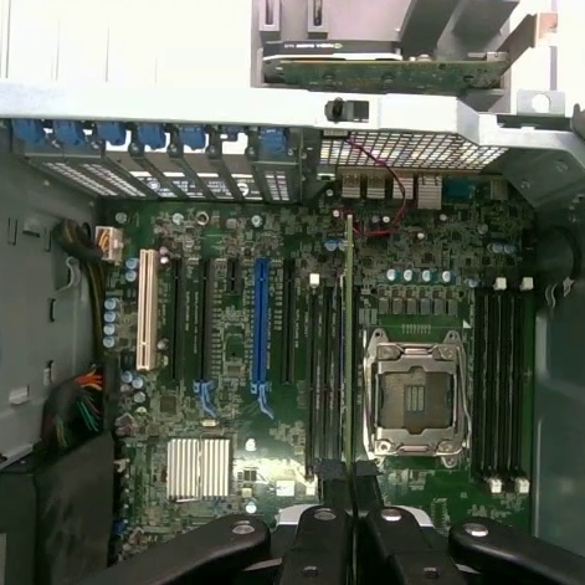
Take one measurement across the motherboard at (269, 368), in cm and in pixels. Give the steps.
Real size ≈ 30.7 cm
Edge pixels: (122, 378), (532, 352)
Apparent size = √((532 − 122)² + (378 − 352)²) = 411 px
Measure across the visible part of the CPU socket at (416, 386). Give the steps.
Real size ≈ 8.3 cm
Edge pixels: (416, 343), (416, 455)
Apparent size = 455 − 343 = 112 px
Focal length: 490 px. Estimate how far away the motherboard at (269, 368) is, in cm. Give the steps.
Depth = focal length × real size / apparent size = 490 × 30.7 / 411 = 36.6 cm
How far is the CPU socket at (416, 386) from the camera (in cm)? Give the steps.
Depth = focal length × real size / apparent size = 490 × 8.3 / 112 = 36.3 cm
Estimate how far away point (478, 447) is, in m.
0.367
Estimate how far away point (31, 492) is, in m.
0.241
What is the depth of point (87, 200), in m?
0.346
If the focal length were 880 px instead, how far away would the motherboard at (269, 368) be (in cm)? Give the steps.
Depth = focal length × real size / apparent size = 880 × 30.7 / 411 = 65.7 cm
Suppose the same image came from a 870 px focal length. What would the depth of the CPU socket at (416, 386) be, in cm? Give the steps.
Depth = focal length × real size / apparent size = 870 × 8.3 / 112 = 64.5 cm
